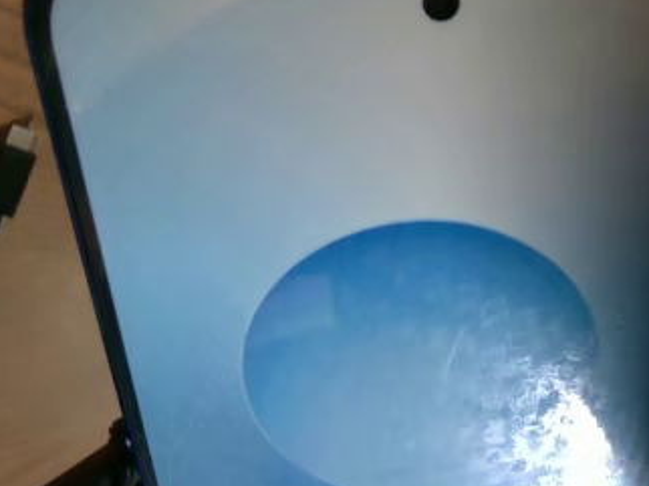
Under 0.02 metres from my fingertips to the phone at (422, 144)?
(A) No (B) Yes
A

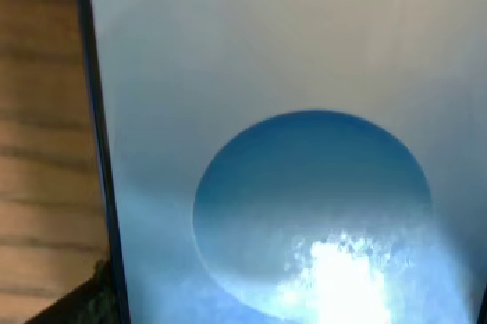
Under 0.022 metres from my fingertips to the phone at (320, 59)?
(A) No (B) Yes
A

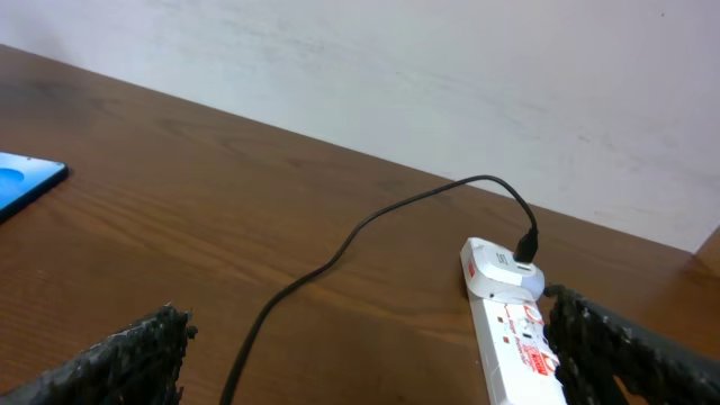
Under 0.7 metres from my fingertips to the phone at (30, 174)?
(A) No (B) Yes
B

